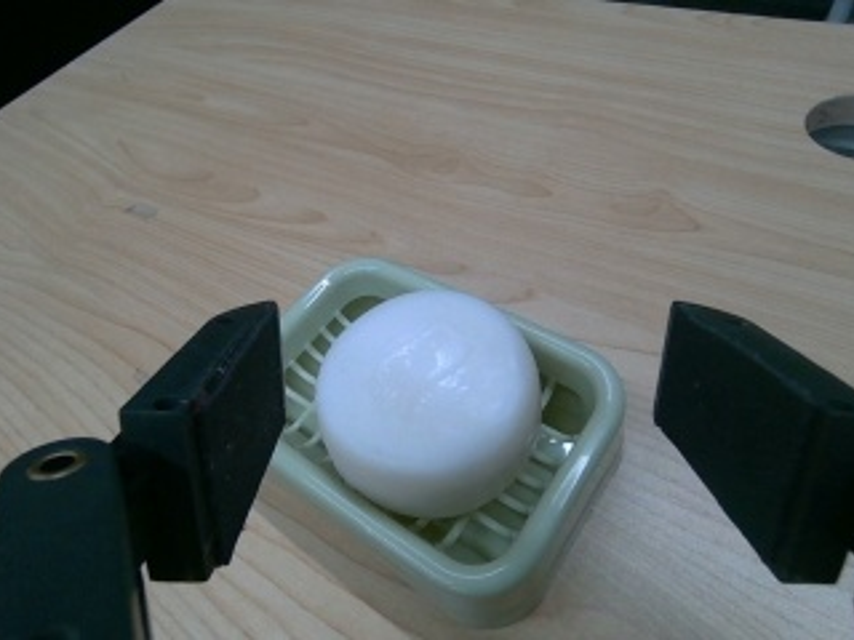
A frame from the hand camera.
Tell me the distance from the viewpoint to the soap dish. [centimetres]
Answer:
around 15.8 cm
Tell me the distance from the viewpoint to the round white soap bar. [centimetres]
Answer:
around 16.0 cm
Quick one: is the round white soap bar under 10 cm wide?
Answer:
yes
